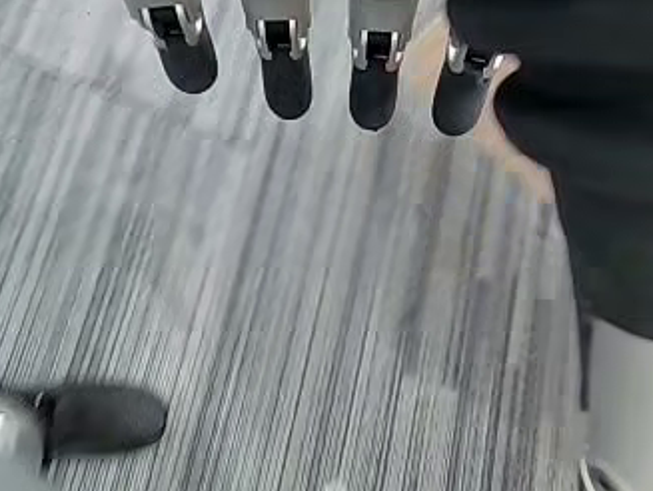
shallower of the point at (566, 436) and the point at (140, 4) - The point at (140, 4)
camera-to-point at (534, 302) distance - 773 millimeters
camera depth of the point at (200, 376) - 593 millimeters
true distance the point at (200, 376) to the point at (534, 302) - 424 millimeters
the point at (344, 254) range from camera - 682 millimeters
